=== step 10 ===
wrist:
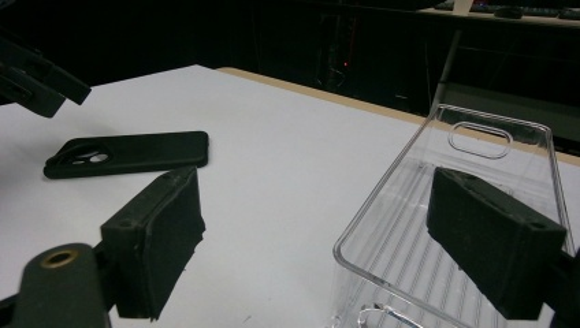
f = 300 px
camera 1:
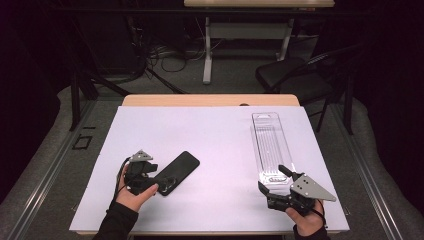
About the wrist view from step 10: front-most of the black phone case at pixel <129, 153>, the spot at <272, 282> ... The spot at <272, 282>
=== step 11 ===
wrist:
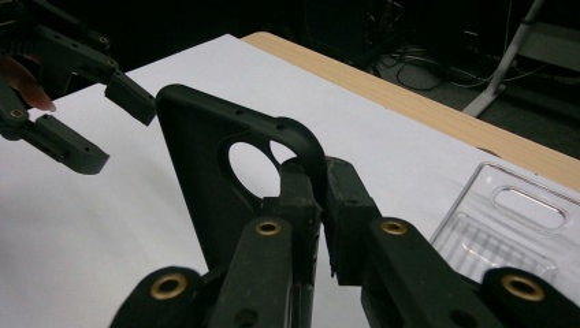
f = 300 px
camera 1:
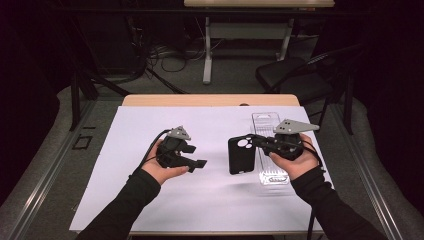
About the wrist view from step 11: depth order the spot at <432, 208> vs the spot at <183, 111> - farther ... The spot at <432, 208>
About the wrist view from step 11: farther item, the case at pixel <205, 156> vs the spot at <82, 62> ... The spot at <82, 62>
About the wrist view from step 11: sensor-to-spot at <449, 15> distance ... 1713 millimeters
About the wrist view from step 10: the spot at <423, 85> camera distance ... 1872 millimeters
